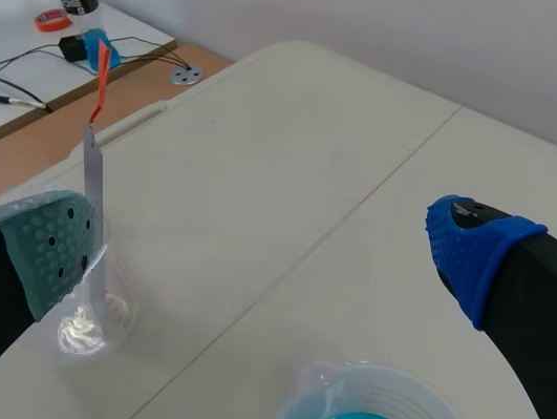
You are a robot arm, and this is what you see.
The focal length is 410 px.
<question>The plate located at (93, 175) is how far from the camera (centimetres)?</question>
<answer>About 25 centimetres</answer>
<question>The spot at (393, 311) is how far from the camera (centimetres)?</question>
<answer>About 31 centimetres</answer>
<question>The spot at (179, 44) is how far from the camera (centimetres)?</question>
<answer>About 106 centimetres</answer>
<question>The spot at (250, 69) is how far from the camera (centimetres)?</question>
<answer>About 52 centimetres</answer>
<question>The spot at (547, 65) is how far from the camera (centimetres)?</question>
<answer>About 49 centimetres</answer>
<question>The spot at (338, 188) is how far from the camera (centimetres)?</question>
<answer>About 39 centimetres</answer>
